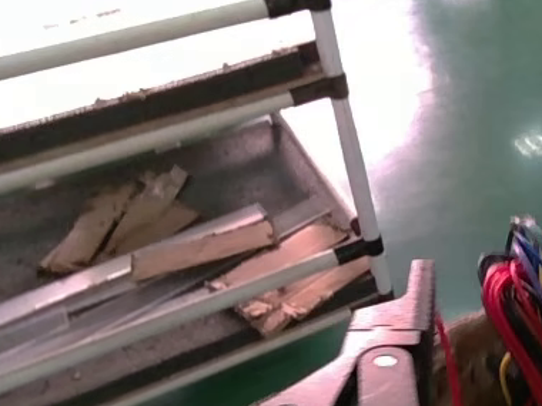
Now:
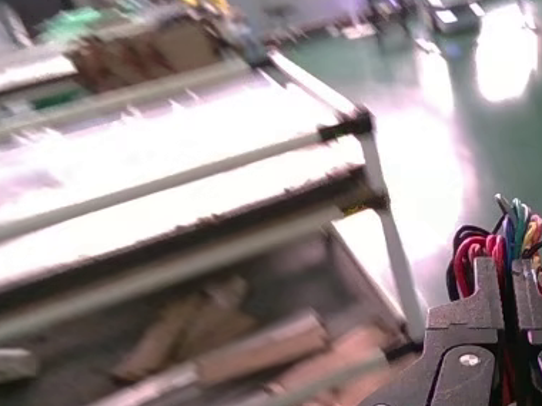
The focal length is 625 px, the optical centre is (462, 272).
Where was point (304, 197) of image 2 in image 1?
[247, 76]
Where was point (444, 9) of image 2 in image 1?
out of view
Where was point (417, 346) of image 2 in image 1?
[369, 252]
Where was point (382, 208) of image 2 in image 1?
[339, 98]
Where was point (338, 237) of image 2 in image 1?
[287, 126]
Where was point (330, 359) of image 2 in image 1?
[277, 258]
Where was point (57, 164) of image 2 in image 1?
out of view
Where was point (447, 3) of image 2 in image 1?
out of view
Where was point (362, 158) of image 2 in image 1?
[314, 35]
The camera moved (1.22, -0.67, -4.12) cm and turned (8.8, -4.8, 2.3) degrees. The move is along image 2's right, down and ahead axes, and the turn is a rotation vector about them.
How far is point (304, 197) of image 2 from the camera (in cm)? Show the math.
Same point in image 1: (247, 76)
Lens distortion: small
Corrected for the turn = (247, 76) rotated by (-8.8, 4.8, -2.3) degrees = (305, 188)
Disparity in y = 188 - 197 = -9 px, too small to triangulate
Depth ≈ 85.8 cm
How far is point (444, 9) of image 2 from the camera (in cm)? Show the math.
Same point in image 1: out of view, so can't triangulate
Depth ≈ 613.4 cm
